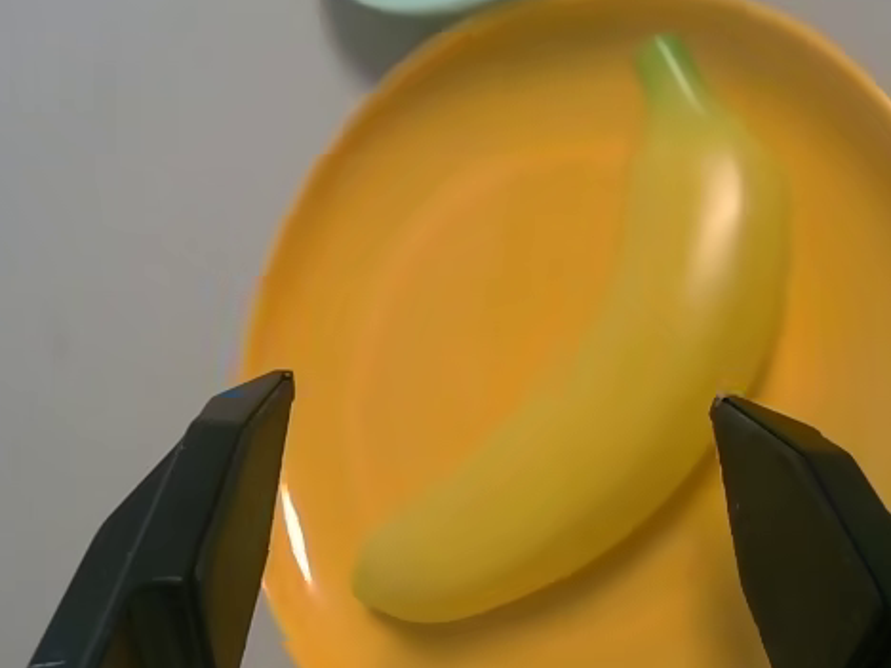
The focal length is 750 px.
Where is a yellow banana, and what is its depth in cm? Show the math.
Location: (612, 387)
Opposite edges: (473, 615), (743, 132)
Size in pixels = sqrt((743 - 473)**2 + (615 - 132)**2) = 553 px
True size ~ 12.4 cm
Distance = focal length * true size / size in pixels = 750 * 12.4 / 553 = 16.8 cm
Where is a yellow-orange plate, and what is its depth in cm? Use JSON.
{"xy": [402, 254], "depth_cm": 21.3}
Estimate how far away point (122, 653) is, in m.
0.07
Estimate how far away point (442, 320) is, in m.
0.20
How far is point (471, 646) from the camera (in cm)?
18.2
